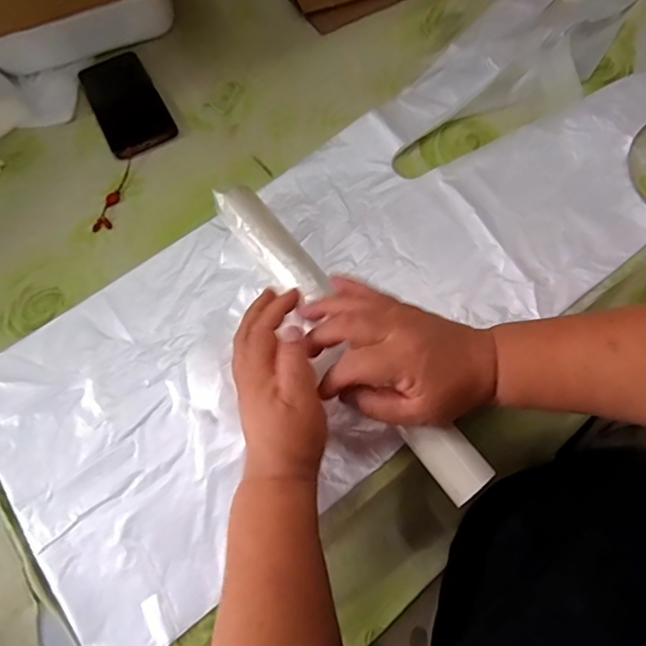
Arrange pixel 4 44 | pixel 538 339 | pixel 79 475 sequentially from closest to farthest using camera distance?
pixel 538 339, pixel 79 475, pixel 4 44

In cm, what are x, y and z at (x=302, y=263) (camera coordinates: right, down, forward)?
(-1.6, -5.5, 45.9)

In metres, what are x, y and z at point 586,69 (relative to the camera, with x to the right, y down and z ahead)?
(0.307, -0.295, 0.538)

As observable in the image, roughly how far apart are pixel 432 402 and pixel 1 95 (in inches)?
25.00

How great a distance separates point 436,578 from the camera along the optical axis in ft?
1.53

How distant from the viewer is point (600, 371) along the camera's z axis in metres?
0.31

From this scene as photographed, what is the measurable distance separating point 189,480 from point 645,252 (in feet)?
1.54

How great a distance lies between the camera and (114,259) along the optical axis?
53.8 centimetres

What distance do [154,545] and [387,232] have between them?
35.1 centimetres

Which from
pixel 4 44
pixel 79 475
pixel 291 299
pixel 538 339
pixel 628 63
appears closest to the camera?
pixel 538 339

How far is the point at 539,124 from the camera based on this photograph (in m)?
0.51

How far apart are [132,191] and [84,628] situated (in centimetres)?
41.7

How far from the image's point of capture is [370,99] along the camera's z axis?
0.56 m

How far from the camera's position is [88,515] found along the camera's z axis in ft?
1.41

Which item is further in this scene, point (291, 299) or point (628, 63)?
point (628, 63)

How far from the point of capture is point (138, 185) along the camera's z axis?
570mm

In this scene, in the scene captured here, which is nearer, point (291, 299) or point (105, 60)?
point (291, 299)

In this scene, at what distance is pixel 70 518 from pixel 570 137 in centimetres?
60.3

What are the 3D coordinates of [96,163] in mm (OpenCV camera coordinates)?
(-253, -181, 588)

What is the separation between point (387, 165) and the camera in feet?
1.75

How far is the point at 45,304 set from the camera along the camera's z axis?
0.53m

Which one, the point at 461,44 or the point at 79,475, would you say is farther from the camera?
the point at 461,44

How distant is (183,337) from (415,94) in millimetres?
372
